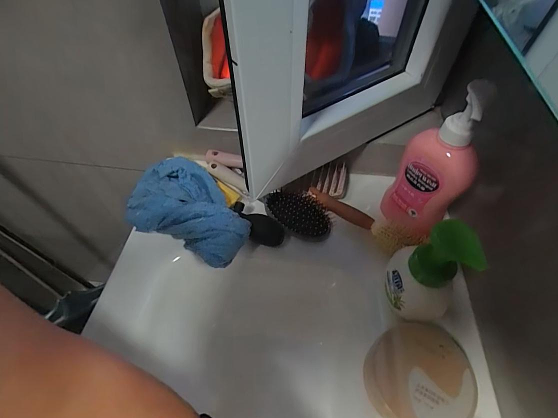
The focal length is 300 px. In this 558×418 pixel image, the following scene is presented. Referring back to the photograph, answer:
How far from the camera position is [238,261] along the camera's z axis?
0.473 meters

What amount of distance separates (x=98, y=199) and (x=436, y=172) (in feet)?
3.180

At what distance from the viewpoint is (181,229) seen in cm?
43.2

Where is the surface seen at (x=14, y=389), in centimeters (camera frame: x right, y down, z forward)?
(-17.5, 11.9, 20.1)

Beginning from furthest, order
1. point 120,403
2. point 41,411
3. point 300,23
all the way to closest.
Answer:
point 300,23 > point 120,403 > point 41,411

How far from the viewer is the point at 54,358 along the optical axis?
21.7cm

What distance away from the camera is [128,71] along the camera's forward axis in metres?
0.512

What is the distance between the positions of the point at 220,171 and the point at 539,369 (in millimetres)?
512

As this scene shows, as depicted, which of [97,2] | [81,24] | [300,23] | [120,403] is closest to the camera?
[120,403]

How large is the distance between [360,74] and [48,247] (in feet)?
3.421

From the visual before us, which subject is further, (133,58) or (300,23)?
(133,58)

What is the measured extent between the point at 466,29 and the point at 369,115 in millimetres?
172

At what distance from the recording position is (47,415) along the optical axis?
217 millimetres

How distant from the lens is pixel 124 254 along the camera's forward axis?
452 mm

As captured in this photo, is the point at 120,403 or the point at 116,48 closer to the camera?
the point at 120,403

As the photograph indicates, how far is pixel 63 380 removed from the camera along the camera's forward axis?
8.68 inches

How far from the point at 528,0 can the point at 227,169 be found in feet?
1.614

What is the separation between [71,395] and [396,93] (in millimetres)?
500

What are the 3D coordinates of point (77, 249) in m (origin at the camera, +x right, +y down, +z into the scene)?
(-0.658, 0.131, 0.989)

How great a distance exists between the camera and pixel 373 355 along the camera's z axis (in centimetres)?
34.7

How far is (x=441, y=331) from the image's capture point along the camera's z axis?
34.5 cm

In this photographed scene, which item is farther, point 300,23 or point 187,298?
point 187,298

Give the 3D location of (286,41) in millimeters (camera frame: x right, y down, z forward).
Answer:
(8, -168, 304)
